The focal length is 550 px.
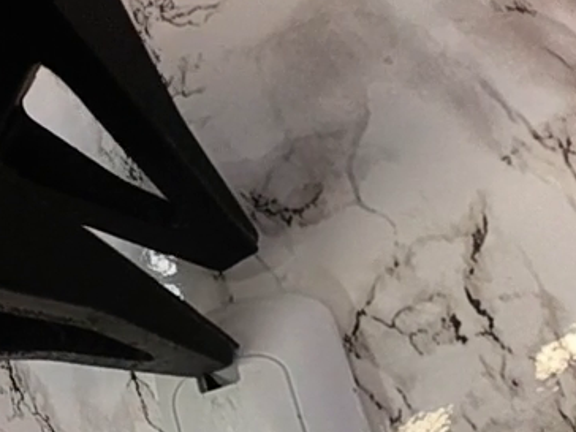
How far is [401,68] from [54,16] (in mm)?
89

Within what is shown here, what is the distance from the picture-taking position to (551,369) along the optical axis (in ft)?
0.343

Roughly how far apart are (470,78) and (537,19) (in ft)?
0.085

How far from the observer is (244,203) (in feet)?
0.468

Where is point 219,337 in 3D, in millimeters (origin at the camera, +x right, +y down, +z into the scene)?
(-13, 22, 98)

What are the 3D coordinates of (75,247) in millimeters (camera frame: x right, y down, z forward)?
(-29, 4, 71)

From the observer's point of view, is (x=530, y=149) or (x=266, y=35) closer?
(x=530, y=149)

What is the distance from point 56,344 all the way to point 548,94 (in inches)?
4.83

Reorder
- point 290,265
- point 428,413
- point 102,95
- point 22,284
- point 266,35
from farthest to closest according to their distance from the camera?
point 266,35 > point 290,265 > point 428,413 > point 102,95 > point 22,284

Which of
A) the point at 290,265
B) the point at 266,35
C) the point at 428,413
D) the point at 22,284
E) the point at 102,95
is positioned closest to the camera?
the point at 22,284

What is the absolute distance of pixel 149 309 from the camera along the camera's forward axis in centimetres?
8.2

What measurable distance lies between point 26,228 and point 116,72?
0.036 m

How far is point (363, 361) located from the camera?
120mm

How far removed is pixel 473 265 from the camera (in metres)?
0.117

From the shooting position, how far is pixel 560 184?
4.51 inches

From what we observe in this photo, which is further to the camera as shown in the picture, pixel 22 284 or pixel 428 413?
pixel 428 413

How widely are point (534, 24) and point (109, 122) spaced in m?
0.107

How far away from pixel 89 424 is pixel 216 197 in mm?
83

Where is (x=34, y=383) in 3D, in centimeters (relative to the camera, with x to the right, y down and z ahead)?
(-8.0, 5.2, 15.3)

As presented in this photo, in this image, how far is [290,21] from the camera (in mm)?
155

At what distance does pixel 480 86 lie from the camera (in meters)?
0.128

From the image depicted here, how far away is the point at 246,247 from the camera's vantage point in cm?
12.1
